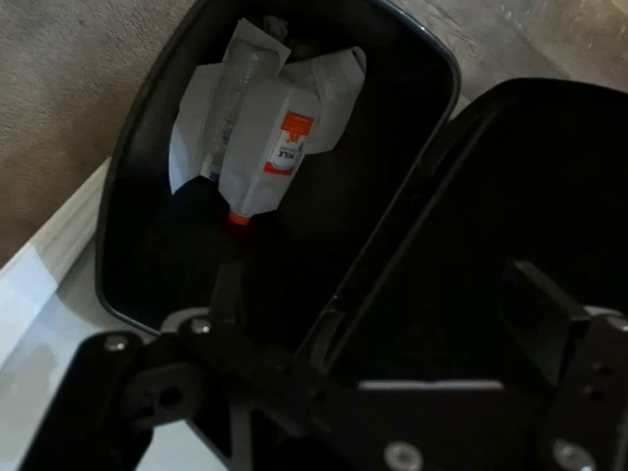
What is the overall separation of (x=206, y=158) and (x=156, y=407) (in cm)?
79.8

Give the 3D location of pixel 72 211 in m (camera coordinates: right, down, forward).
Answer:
(-0.365, -0.036, 0.707)

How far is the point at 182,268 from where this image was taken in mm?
649

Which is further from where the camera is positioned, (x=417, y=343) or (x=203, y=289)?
(x=203, y=289)

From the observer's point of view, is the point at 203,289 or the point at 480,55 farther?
the point at 480,55

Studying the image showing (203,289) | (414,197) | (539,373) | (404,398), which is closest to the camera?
(404,398)

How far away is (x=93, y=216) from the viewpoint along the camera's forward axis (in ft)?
2.375

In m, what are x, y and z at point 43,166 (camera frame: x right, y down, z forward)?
(-0.560, -0.143, 0.964)

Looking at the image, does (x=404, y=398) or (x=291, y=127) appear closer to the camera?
(x=404, y=398)

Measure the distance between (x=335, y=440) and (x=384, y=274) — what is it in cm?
45.1

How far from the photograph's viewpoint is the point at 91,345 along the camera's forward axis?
0.337 ft

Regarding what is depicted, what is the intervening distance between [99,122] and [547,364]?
38.79 inches

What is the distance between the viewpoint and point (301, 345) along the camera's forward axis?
545mm

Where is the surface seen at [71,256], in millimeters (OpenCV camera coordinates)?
(-316, 28, 610)

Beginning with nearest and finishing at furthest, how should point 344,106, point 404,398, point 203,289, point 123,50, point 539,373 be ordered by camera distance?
point 404,398 < point 539,373 < point 203,289 < point 344,106 < point 123,50

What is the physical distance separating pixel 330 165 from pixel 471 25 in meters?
0.539

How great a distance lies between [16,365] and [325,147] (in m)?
0.489

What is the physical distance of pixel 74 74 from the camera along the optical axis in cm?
90.3

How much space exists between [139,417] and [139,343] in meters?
0.017

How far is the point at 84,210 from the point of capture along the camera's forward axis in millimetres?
727

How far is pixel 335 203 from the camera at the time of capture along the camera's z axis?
62.9cm

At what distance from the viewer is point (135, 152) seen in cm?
47.2

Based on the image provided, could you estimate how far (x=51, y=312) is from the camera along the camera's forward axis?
20.47 inches
